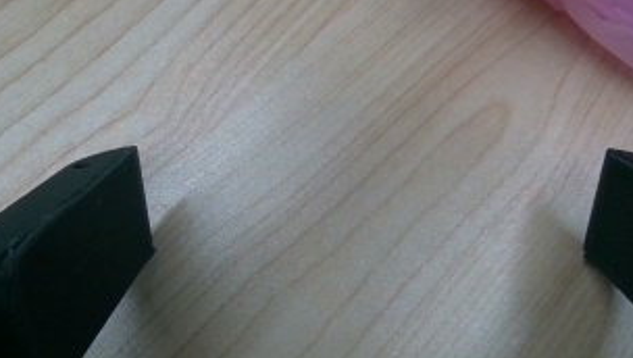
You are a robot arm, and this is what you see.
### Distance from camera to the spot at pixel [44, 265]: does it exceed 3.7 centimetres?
Yep.

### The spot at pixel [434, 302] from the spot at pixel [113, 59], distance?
9.8 centimetres.

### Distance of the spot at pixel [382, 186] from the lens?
10.2 centimetres.

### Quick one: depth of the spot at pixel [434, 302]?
9.3 centimetres.

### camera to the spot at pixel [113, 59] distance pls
11.7 centimetres.

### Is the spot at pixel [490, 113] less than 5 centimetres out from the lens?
Nope.

